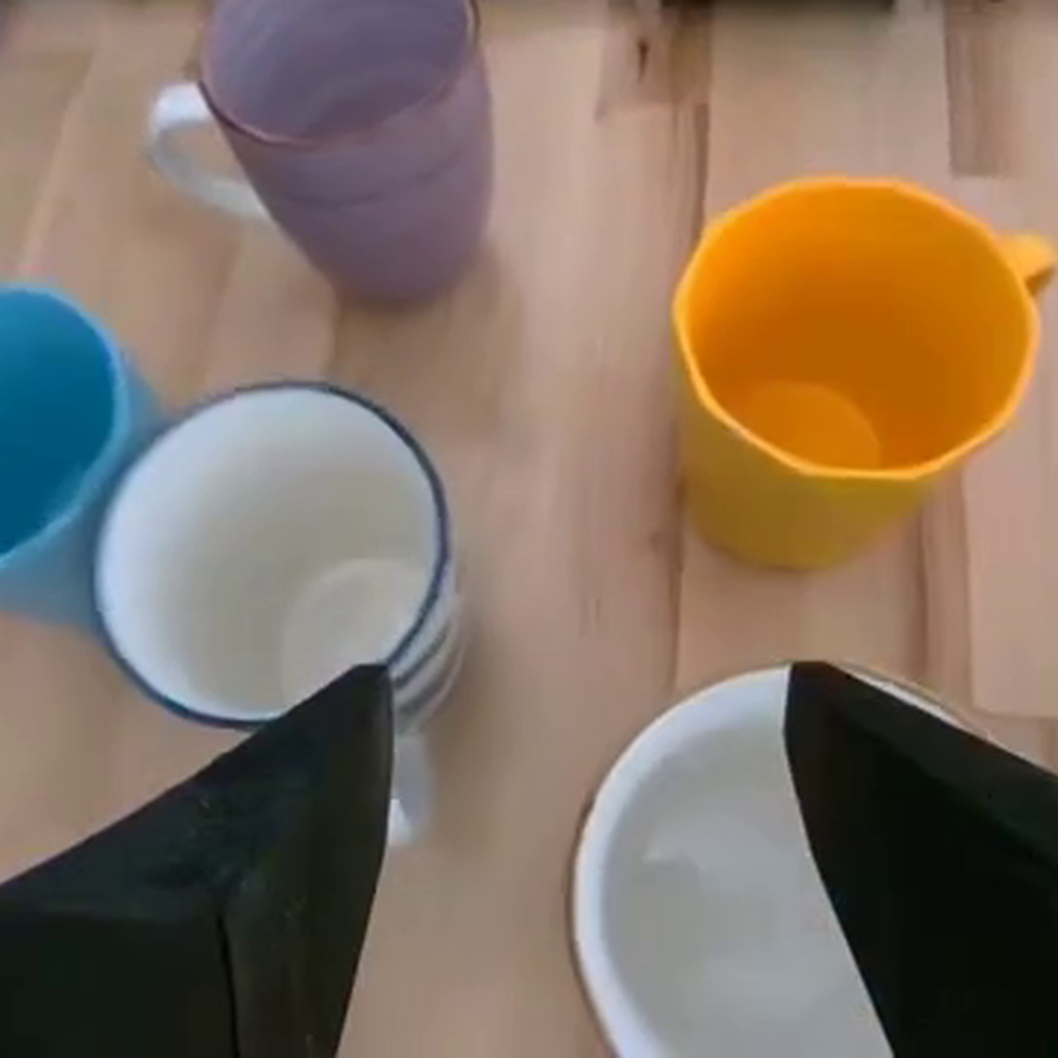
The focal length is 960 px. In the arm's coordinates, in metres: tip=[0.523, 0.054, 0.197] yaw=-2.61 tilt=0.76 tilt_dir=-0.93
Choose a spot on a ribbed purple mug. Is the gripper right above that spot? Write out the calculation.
Ribbed purple mug: pixel (345, 92)
Spot straight below the gripper: (610, 793)
Error right in the picture ≈ -0.075 m
Error up in the picture ≈ 0.223 m
Picture right, in the arm's axes = (cos(yaw), sin(yaw)) = (cos(-2.61), sin(-2.61)) = (-0.862, -0.507)
Picture up, in the arm's axes = (-sin(yaw), cos(yaw)) = (0.507, -0.862)
Move = error right · picture right + error up · picture up = -0.075 · (-0.862, -0.507) + 0.223 · (0.507, -0.862) = (0.178, -0.154) m
Goal = tip + move = (0.523, 0.054) + (0.178, -0.154) = (0.701, -0.100) m
Distance to move = √(0.178² + (-0.154)²) = 0.235 m
Lined up (within 0.02 m)? 0.235 ≥ 0.02, so no
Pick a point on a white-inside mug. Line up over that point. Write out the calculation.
White-inside mug: pixel (271, 571)
Spot straight below the gripper: (610, 793)
Error right in the picture ≈ -0.098 m
Error up in the picture ≈ 0.074 m
Picture right, in the arm's axes = (cos(yaw), sin(yaw)) = (cos(-2.61), sin(-2.61)) = (-0.862, -0.507)
Picture up, in the arm's axes = (-sin(yaw), cos(yaw)) = (0.507, -0.862)
Move = error right · picture right + error up · picture up = -0.098 · (-0.862, -0.507) + 0.074 · (0.507, -0.862) = (0.122, -0.014) m
Goal = tip + move = (0.523, 0.054) + (0.122, -0.014) = (0.645, 0.040) m
Distance to move = √(0.122² + (-0.014)²) = 0.123 m
Lined up already (within 0.02 m)? 0.123 ≥ 0.02, so no
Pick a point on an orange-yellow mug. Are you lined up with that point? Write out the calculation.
Orange-yellow mug: pixel (853, 304)
Spot straight below the gripper: (610, 793)
Error right in the picture ≈ 0.078 m
Error up in the picture ≈ 0.149 m
Picture right, in the arm's axes = (cos(yaw), sin(yaw)) = (cos(-2.61), sin(-2.61)) = (-0.862, -0.507)
Picture up, in the arm's axes = (-sin(yaw), cos(yaw)) = (0.507, -0.862)
Move = error right · picture right + error up · picture up = 0.078 · (-0.862, -0.507) + 0.149 · (0.507, -0.862) = (0.008, -0.168) m
Goal = tip + move = (0.523, 0.054) + (0.008, -0.168) = (0.531, -0.114) m
Distance to move = √(0.008² + (-0.168)²) = 0.168 m
Lined up (within 0.02 m)? 0.168 ≥ 0.02, so no
